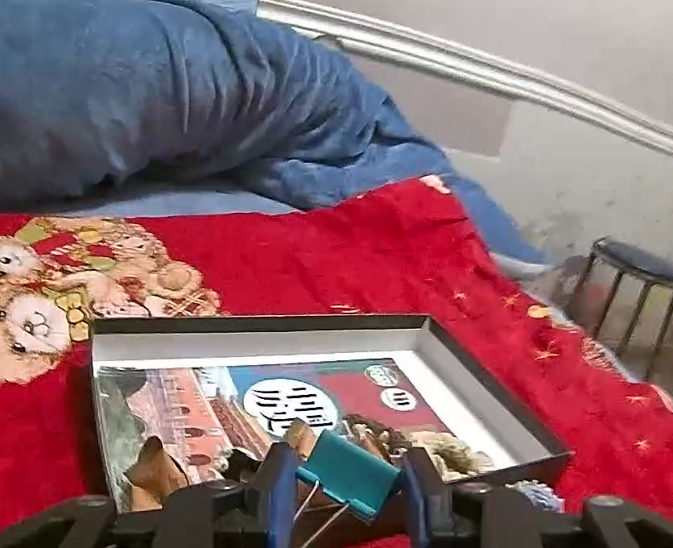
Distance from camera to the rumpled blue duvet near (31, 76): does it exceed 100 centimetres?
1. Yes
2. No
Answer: 2. No
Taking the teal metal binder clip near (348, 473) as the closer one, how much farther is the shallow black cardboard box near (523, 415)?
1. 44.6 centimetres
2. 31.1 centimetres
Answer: 2. 31.1 centimetres
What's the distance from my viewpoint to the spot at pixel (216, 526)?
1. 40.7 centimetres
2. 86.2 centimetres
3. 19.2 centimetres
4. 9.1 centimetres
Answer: 4. 9.1 centimetres
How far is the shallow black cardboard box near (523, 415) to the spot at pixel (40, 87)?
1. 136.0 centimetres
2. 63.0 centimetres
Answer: 2. 63.0 centimetres
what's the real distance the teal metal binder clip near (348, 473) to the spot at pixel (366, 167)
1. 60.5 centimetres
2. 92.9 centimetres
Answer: 2. 92.9 centimetres
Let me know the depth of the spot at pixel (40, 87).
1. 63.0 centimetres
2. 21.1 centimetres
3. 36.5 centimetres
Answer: 1. 63.0 centimetres
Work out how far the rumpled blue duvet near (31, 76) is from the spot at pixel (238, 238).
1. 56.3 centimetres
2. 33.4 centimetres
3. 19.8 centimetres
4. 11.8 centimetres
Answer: 2. 33.4 centimetres
